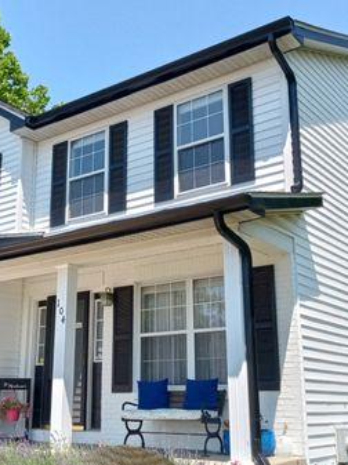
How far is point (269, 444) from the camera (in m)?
7.422
